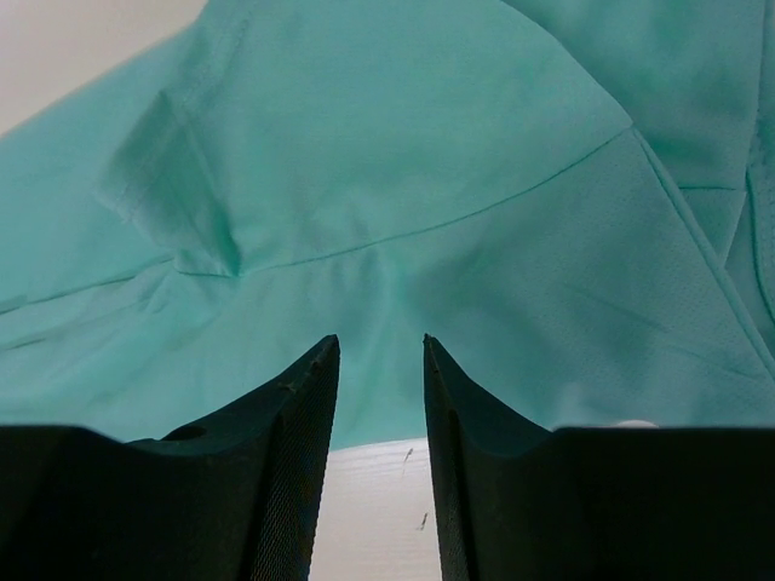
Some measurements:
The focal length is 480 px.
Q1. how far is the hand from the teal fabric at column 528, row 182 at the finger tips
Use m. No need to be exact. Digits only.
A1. 0.08

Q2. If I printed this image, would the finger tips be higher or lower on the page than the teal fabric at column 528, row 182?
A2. lower

